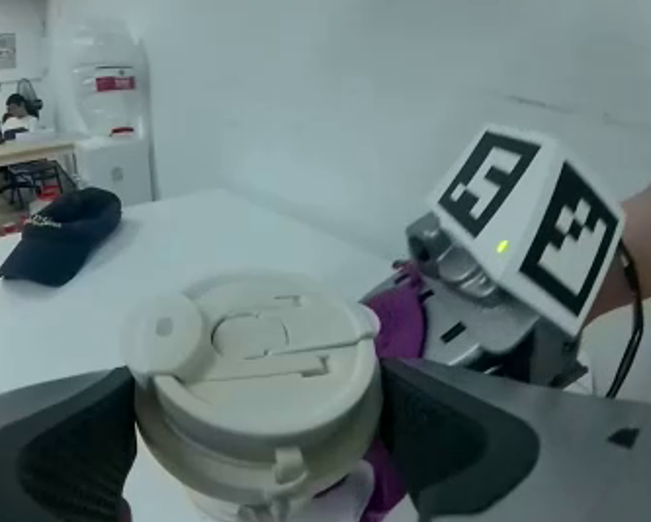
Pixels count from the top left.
Work out how far the point at <182, 304> is from the camera's viewpoint. (in cm) Roughly is fine.
Answer:
9 cm.
Find the distance between the point at <474, 407> and the camera. (in cm) Roughly is fine.
Answer:
7 cm.
What's the z-distance of the point at <372, 87> from the camera? (in cm) Roughly is fine.
Answer:
50 cm.
How far away from the viewer does the point at <112, 202> sit? (in cm) Roughly is fine.
Answer:
48 cm.
